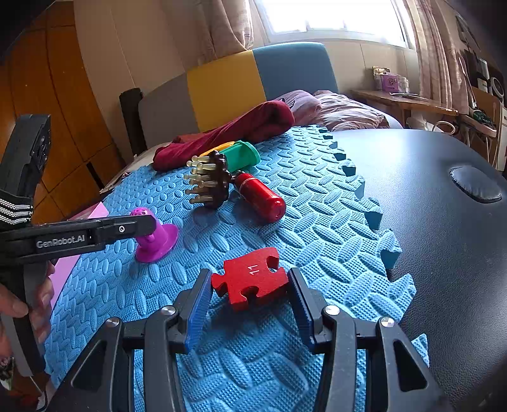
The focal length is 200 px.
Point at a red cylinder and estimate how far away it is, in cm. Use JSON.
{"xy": [263, 199], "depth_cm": 16.9}
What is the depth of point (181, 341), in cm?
6.3
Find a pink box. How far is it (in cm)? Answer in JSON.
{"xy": [94, 210], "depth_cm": 27.7}
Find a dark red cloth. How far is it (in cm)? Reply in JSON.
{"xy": [270, 119], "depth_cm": 32.4}
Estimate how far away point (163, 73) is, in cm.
93.1
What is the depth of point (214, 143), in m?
0.35
